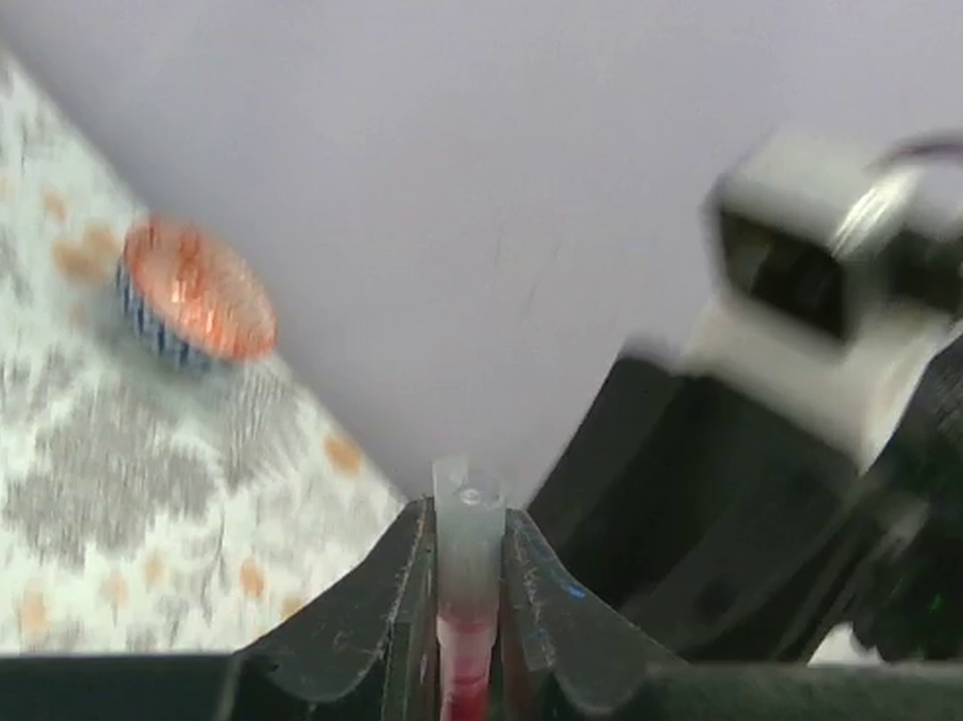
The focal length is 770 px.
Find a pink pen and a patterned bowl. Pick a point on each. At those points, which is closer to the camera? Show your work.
Pink pen: pixel (466, 494), depth ≈ 12.6 cm
Patterned bowl: pixel (197, 305), depth ≈ 53.9 cm
Compare the depths: 12.6 < 53.9
Closer: pink pen
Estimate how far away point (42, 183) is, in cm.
50.9
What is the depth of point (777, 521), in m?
0.176
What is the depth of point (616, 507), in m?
0.197
